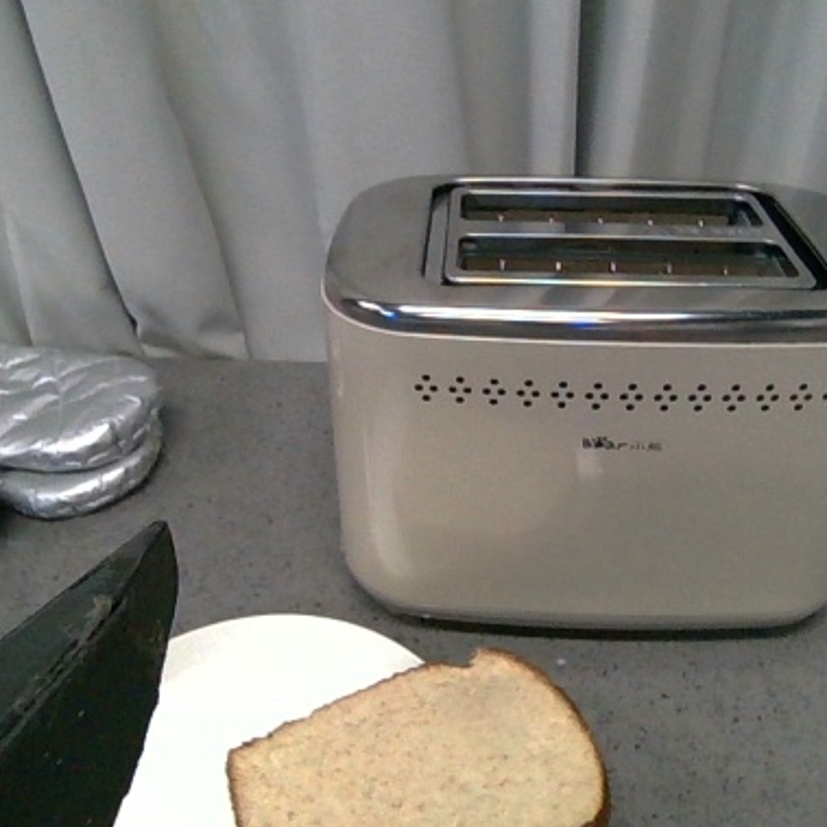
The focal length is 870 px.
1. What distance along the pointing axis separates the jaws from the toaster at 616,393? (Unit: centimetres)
about 21.3 cm
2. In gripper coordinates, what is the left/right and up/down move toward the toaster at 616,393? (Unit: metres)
right: 0.058 m, then down: 0.117 m
